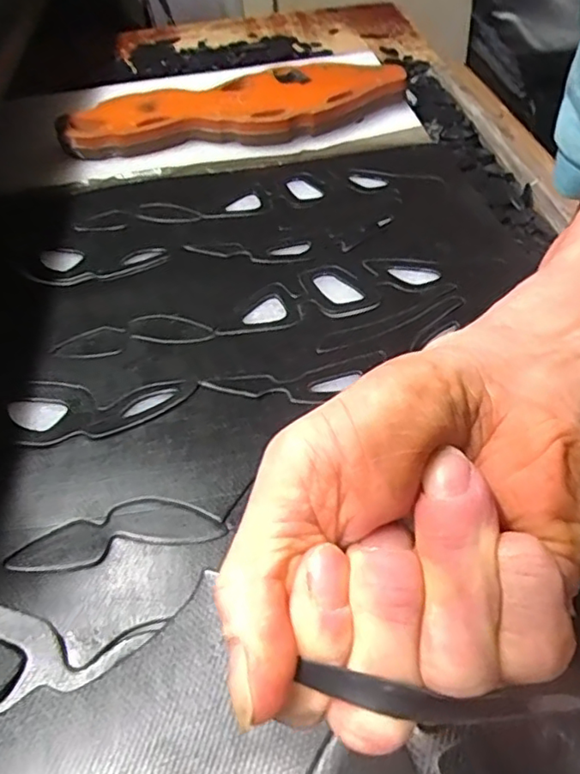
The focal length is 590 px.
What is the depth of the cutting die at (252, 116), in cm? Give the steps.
Endpoints: (61, 142), (407, 78)
Real size ~ 33.4 cm
Size in the image = sqrt((407 - 61)**2 + (142 - 78)**2) = 352 px
Depth = focal length * real size / size in the image = 590 * 33.4 / 352 = 56.0 cm
